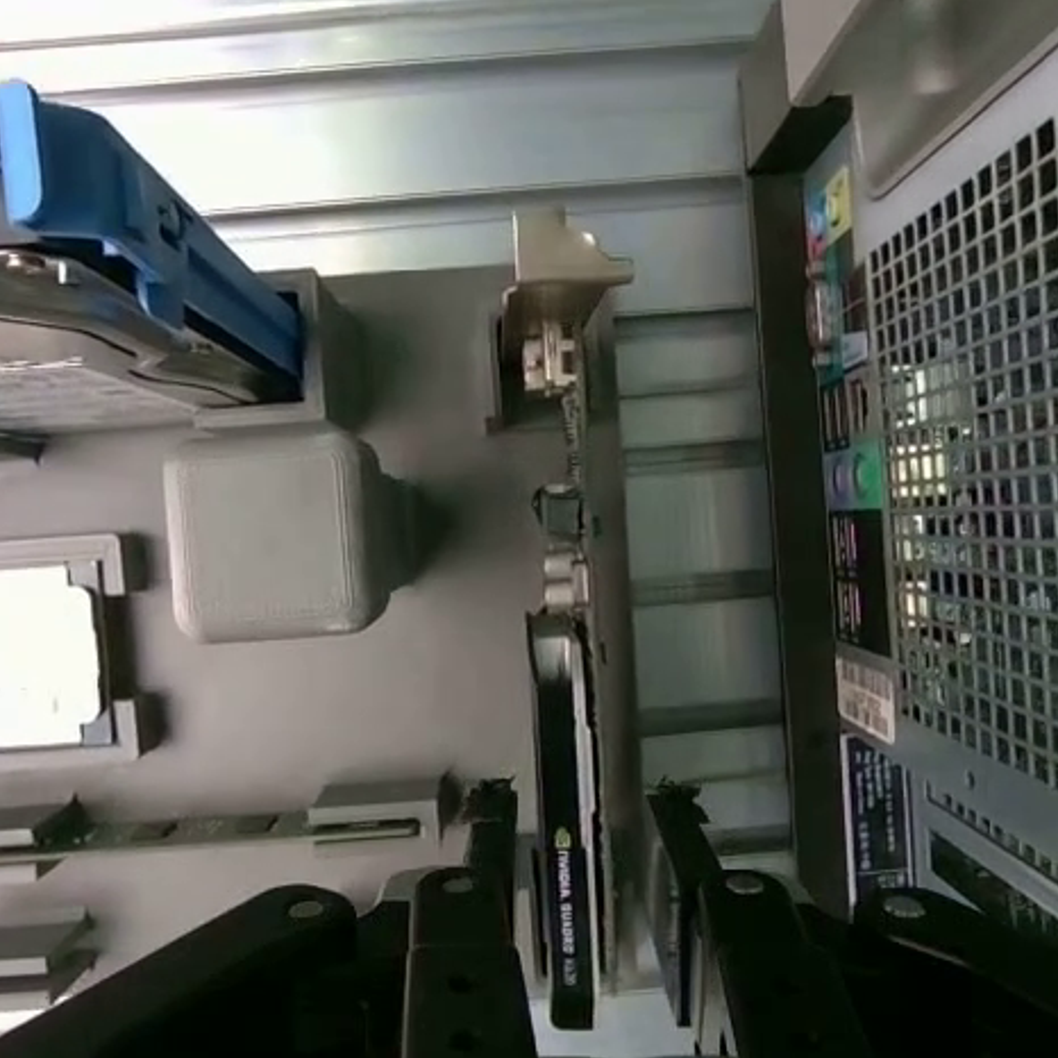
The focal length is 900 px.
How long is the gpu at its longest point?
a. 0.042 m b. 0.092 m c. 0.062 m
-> b.
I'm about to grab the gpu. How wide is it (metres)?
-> 0.012 m
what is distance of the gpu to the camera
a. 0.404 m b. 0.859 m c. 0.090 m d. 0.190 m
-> d.
